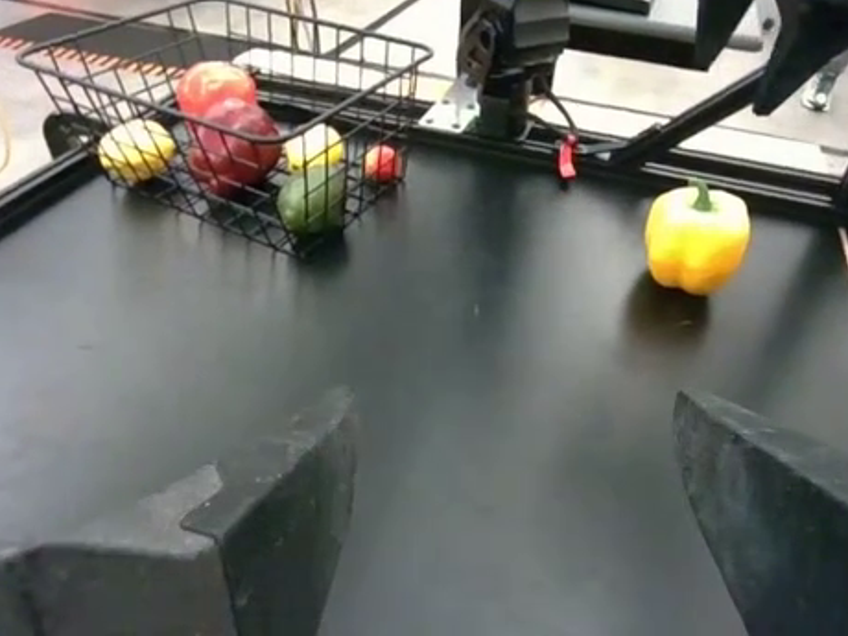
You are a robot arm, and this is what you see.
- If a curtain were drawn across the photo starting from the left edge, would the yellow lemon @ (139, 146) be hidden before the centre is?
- Yes
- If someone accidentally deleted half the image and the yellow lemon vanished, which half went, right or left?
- Left
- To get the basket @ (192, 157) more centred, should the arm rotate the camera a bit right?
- No
